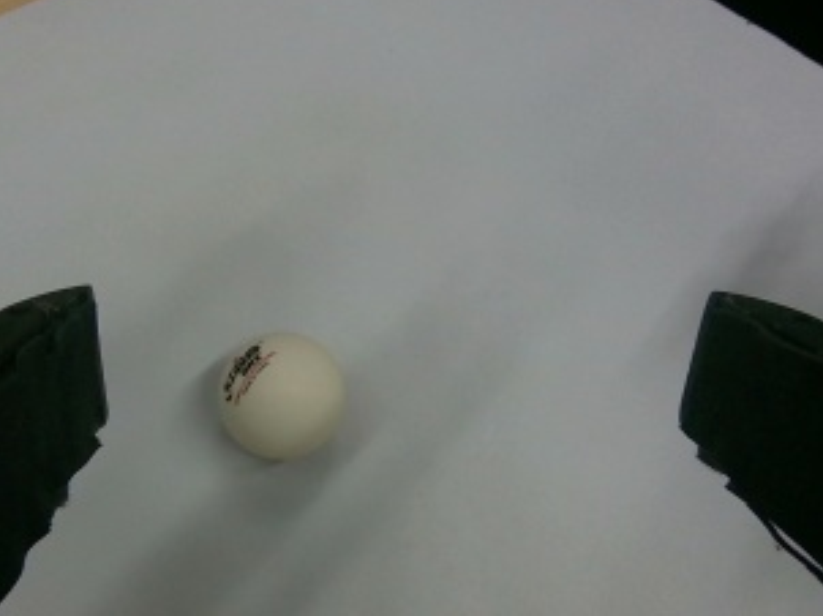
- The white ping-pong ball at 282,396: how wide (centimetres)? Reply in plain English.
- It's about 3.9cm across.
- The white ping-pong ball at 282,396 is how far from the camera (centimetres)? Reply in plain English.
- About 17.3cm.
